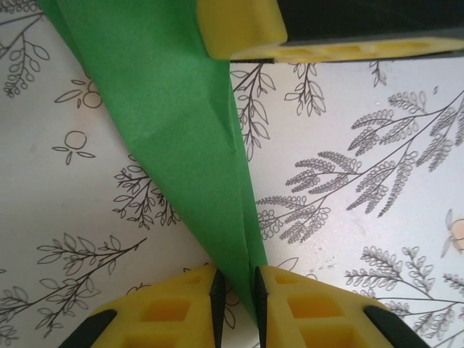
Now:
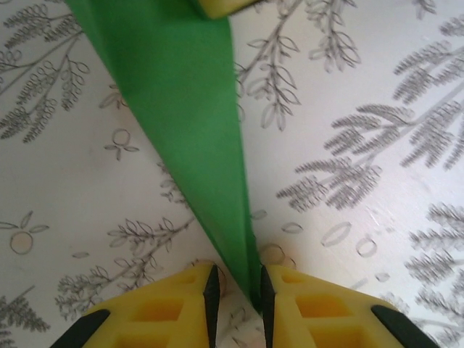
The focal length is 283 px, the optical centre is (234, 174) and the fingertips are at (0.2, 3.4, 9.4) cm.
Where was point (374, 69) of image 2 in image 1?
[336, 121]
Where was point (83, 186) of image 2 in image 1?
[14, 189]
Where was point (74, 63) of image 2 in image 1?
[30, 45]
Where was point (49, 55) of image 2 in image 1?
[0, 27]
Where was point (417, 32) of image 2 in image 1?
[372, 97]
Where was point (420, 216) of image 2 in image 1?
[355, 256]
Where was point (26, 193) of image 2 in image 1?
out of view
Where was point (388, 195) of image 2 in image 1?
[333, 234]
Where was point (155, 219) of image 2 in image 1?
[101, 236]
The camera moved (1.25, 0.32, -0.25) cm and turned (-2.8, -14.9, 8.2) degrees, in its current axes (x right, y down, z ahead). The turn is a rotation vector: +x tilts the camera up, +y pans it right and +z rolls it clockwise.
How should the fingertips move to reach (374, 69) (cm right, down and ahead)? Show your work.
Same point in image 1: (336, 121)
Lens distortion: small
With the camera's turn undone = (336, 121) rotated by (2.8, 14.9, -8.2) degrees = (420, 76)
Parallax in x = 420 - 374 = 46 px
Pixels from centre = 420 - 234 = 186 px
Depth = (focal length * move right - pixels from centre * move ahead) / parallax = (283 * 1.25 - 186 * (-0.25)) / 46 = (353.75 - (-46.5)) / 46 = 400.25 / 46 = 8.7 cm
Right of the camera = (x - centre x) * depth / focal length = (374 - 234) * 8.7 / 283 = 4.3 cm
Down from the camera = (y - centre y) * depth / focal length = (69 - 174) * 8.7 / 283 = -3.2 cm
From the fingertips = (right, down, depth) - fingertips = (4.3, -3.2, 8.7) - (0.2, 3.4, 9.4) = (4.1, -6.6, -0.7) cm
Between the fingers? no
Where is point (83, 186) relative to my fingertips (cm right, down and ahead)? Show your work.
Same point in image 1: (14, 189)
Lens distortion: small
With the camera's turn undone = (14, 189) rotated by (2.8, 14.9, -8.2) degrees = (117, 196)
Parallax in x = 117 - 83 = 34 px
Pixels from centre = 117 - 234 = -117 px
Depth = (focal length * move right - pixels from centre * move ahead) / parallax = (283 * 1.25 - (-117) * (-0.25)) / 34 = (353.75 - 29.25) / 34 = 324.5 / 34 = 9.5 cm
Right of the camera = (x - centre x) * depth / focal length = (83 - 234) * 9.5 / 283 = -5.1 cm
Down from the camera = (y - centre y) * depth / focal length = (186 - 174) * 9.5 / 283 = 0.4 cm
From the fingertips = (right, down, depth) - fingertips = (-5.1, 0.4, 9.5) - (0.2, 3.4, 9.4) = (-5.3, -3.0, 0.1) cm
Between the fingers? no
